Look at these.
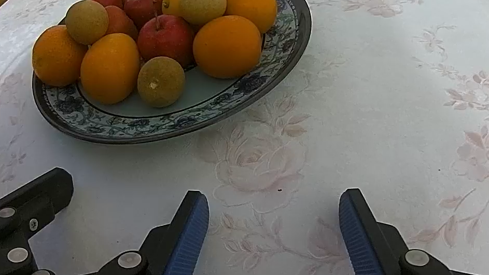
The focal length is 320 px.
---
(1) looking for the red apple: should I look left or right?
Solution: left
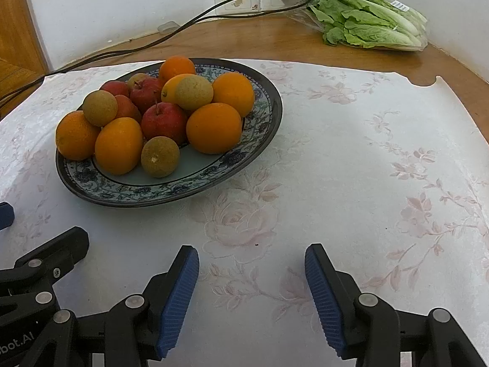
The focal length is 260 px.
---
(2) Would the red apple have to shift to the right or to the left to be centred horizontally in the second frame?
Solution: right
